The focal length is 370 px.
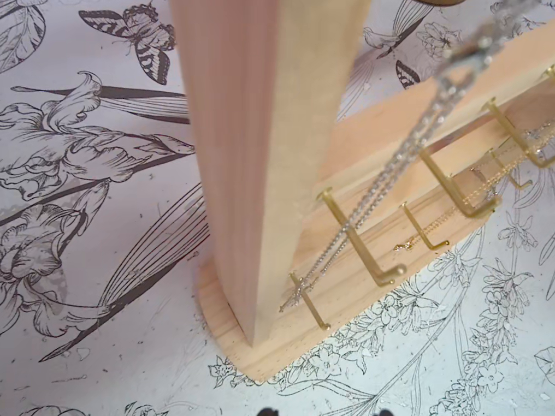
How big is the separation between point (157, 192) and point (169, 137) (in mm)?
46

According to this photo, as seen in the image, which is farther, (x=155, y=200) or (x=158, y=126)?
(x=158, y=126)

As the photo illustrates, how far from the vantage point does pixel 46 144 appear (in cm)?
30.4

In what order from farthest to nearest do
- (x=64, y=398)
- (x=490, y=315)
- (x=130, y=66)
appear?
1. (x=130, y=66)
2. (x=490, y=315)
3. (x=64, y=398)

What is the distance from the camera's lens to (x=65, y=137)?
0.31 m

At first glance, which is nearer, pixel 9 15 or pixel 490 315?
pixel 490 315

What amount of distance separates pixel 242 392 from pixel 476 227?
23.2 centimetres

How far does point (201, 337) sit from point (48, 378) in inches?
3.58

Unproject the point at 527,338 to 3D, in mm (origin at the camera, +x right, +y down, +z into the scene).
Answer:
(209, 102, 277)

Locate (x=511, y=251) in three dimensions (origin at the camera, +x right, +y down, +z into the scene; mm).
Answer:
(211, 37, 305)

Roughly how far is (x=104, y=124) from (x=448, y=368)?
1.059 feet

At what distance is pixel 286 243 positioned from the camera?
12.7cm

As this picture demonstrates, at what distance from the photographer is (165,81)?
335mm

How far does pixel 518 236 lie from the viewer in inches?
12.25

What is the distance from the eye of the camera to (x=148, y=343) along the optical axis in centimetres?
25.8

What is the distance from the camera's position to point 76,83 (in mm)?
326

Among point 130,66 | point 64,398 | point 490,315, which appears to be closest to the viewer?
point 64,398

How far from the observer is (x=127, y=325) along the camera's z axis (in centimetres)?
26.1

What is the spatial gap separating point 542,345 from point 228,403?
10.04 inches

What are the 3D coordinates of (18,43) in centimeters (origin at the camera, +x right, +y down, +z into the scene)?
(-20.5, -12.4, 33.5)

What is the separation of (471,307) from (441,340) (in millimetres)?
39

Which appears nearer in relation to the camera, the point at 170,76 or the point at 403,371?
the point at 403,371

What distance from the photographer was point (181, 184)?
0.30m
